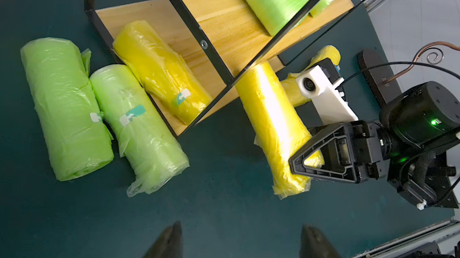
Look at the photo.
Range to the yellow roll seen at (160, 70)?
1. 58.5 cm
2. 19.4 cm
3. 40.5 cm
4. 28.0 cm

4

Estimate the real-world distance between the lime green roll seen at (78, 137) and the yellow roll seen at (160, 70).
1. 22.5 cm
2. 10.6 cm
3. 102.6 cm
4. 48.1 cm

2

Actual length of the lime green roll seen at (78, 137), please.
1. 13.4 cm
2. 7.2 cm
3. 25.1 cm
4. 3.8 cm

1

How far does the camera sit from the lime green roll seen at (78, 137)?
1. 40.2 cm
2. 22.4 cm

2

